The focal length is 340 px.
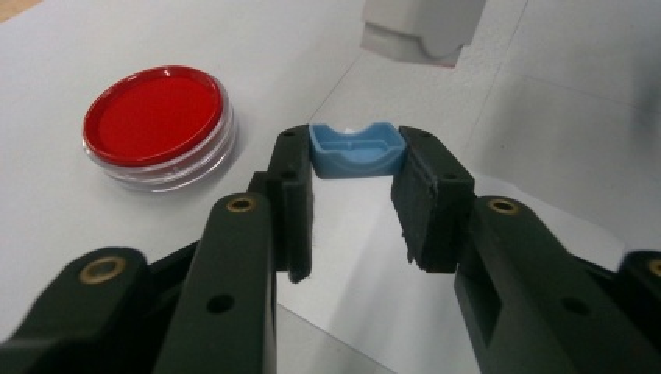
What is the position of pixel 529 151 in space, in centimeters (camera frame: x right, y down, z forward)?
(11.2, -2.0, 19.0)

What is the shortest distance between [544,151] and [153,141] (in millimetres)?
214

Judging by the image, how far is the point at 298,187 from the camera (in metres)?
0.080

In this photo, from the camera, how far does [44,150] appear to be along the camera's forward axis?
208 mm

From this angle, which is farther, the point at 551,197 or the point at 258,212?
the point at 551,197

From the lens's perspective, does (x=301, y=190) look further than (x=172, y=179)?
No

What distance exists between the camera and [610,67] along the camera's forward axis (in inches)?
8.88

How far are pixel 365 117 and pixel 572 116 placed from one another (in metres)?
0.125

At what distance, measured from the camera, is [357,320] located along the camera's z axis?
0.145 meters

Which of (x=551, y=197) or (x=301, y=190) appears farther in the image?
(x=551, y=197)

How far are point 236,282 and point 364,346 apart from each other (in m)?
0.103

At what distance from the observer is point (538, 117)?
20.4 centimetres

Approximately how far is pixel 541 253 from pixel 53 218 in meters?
0.222

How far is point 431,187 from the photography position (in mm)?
83

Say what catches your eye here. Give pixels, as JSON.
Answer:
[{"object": "small blue cap", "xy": [356, 151]}]

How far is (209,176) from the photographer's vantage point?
0.191 metres

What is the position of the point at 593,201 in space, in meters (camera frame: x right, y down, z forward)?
(0.133, 0.007, 0.170)

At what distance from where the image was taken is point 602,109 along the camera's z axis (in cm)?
20.5
